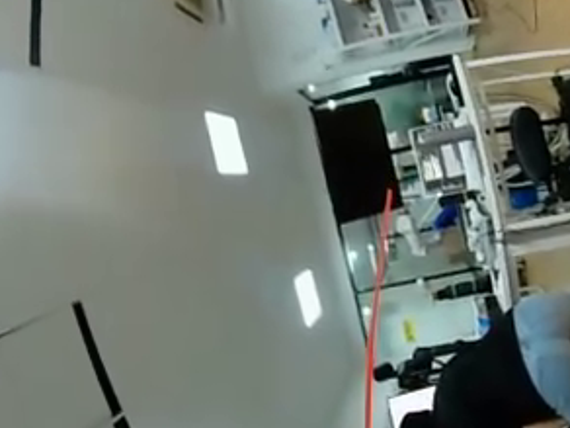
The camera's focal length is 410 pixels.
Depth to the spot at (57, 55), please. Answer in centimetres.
199.5
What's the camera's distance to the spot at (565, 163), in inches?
85.0
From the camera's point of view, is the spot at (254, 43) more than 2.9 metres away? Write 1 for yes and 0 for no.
1
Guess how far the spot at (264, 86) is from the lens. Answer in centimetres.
491.8
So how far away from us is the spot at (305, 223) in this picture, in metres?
5.225
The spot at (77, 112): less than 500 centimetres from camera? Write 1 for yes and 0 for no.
1
